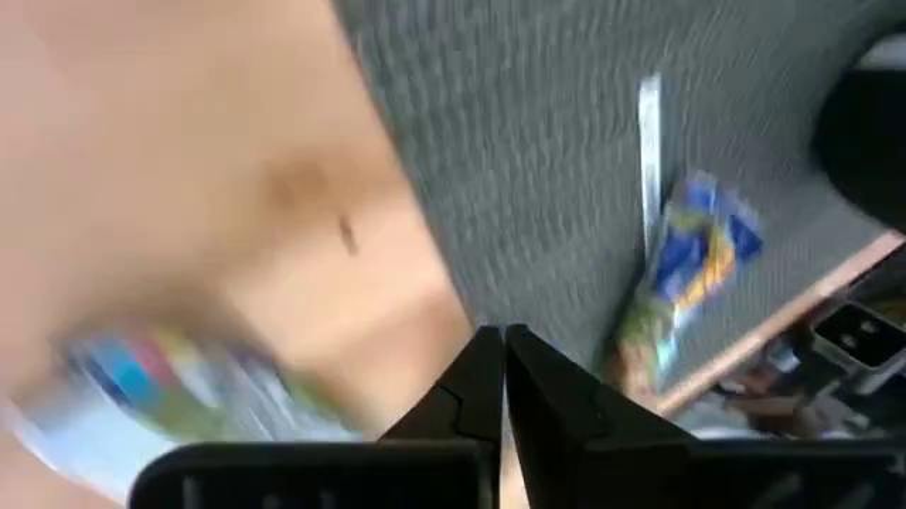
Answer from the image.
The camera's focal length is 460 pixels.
how far sideways is the thin white stick @ 649,142 from the tool tip
Options: right: 6.2 centimetres | left: 6.2 centimetres
-> right: 6.2 centimetres
The thin white stick @ 649,142 — depth?
Options: 34.4 centimetres | 24.4 centimetres | 17.3 centimetres
-> 17.3 centimetres
